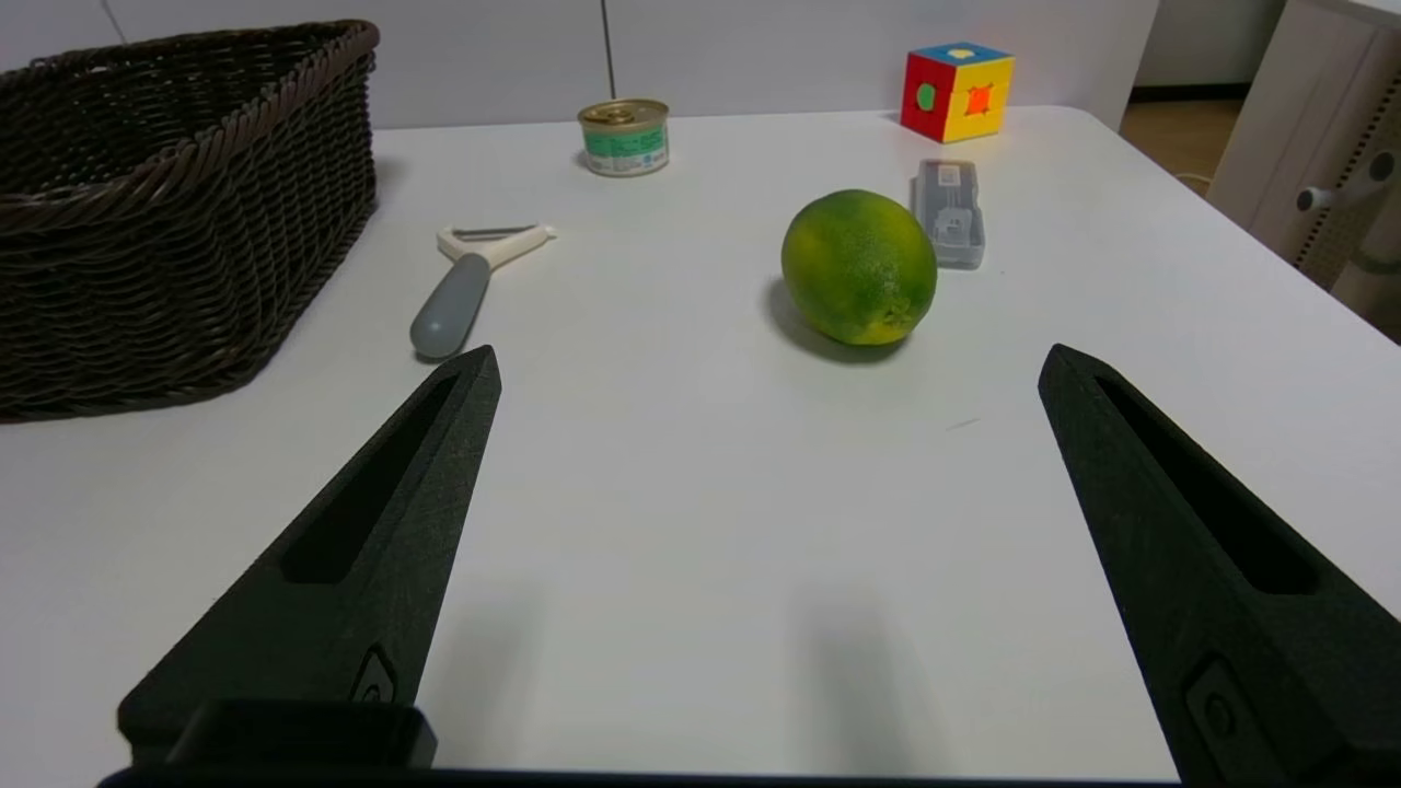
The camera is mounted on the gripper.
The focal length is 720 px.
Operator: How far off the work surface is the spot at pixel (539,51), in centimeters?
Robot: 5.8
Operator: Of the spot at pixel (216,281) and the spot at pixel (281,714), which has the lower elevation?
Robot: spot at pixel (216,281)
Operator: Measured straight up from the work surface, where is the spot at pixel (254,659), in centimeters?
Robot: 13.3
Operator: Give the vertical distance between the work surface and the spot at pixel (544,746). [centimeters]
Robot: 0.0
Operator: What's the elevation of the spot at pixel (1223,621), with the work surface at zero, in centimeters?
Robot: 12.5
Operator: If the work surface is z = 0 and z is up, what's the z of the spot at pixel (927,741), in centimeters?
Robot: 0.0
